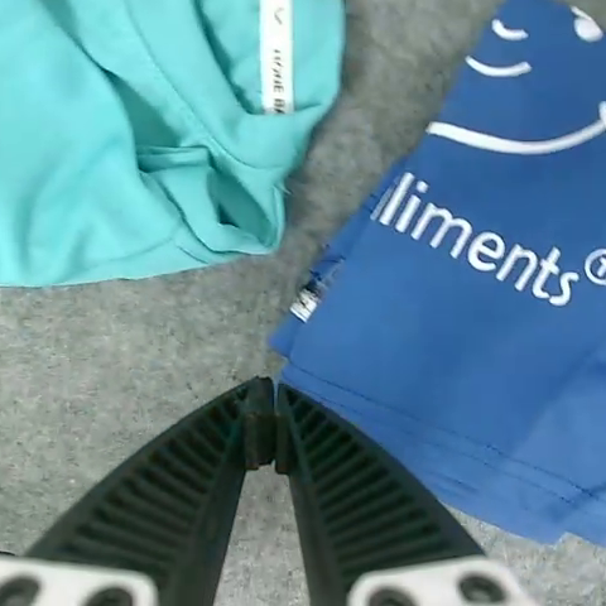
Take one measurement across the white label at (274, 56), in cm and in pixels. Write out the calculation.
Physical span ≈ 1.0 cm
Edge pixels: (260, 57), (292, 56)
Span in the image = √((292 − 260)² + (57 − 56)²) = 32 px
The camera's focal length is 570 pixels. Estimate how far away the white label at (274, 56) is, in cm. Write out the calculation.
Distance from the camera = focal length × physical span ÷ span in the image = 570 × 1.0 ÷ 32 = 17.8 cm
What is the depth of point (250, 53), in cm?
19.1
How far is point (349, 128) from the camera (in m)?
0.22
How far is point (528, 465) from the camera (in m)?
0.21
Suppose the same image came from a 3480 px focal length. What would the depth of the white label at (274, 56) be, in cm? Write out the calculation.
Distance from the camera = focal length × physical span ÷ span in the image = 3480 × 1.0 ÷ 32 = 108.8 cm
